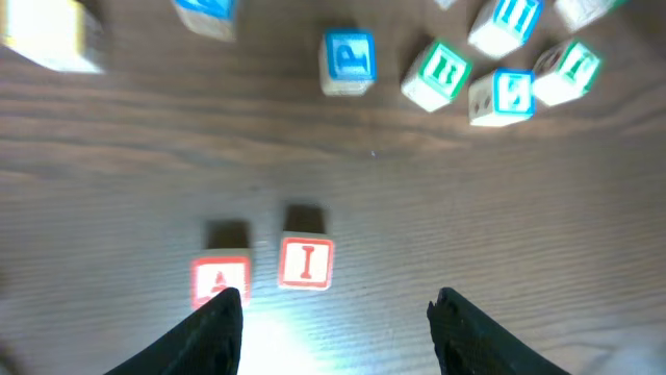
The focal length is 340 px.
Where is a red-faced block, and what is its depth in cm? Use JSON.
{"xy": [308, 249], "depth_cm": 20.1}
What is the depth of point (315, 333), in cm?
23.2
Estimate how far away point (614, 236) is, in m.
0.279
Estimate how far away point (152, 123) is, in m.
0.213
